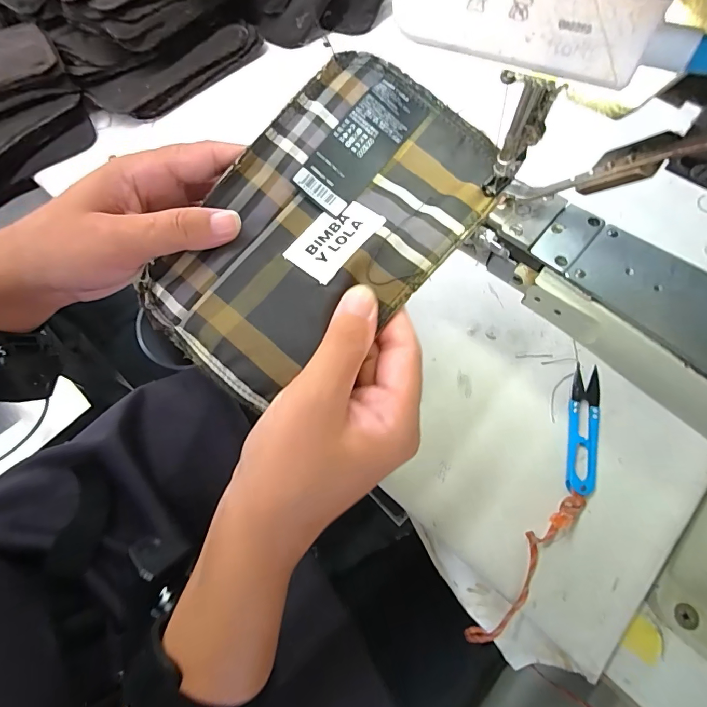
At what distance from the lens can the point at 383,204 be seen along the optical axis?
0.740 ft

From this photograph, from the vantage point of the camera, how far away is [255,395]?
20.9 cm

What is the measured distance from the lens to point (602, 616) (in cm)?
25.9

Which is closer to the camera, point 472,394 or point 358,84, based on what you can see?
point 358,84

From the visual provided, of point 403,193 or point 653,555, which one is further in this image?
point 653,555

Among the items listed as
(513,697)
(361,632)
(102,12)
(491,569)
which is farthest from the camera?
(513,697)

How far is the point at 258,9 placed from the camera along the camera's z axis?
0.523m

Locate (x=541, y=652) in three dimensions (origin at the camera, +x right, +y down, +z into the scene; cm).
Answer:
(13.3, 21.1, 28.8)

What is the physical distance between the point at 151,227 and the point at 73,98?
14.93 inches

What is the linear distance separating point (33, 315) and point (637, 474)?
0.430m

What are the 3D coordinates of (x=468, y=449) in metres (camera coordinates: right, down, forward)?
(0.088, 0.073, 0.308)

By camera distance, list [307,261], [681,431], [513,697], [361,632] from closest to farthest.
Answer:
[307,261]
[681,431]
[361,632]
[513,697]

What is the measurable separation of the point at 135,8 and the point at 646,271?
0.558 metres

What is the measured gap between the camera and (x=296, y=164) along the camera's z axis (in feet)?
0.762

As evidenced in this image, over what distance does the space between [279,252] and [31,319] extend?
0.178 meters

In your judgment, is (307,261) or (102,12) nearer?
(307,261)

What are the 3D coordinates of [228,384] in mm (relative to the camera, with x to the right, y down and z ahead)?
(-65, 16, 211)

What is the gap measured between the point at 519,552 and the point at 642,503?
0.098 metres

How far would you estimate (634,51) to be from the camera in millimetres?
108

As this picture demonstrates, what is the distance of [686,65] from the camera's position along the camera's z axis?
0.108m

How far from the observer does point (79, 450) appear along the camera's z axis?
41.6 cm

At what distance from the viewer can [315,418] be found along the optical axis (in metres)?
0.174

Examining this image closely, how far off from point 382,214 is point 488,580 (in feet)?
0.817
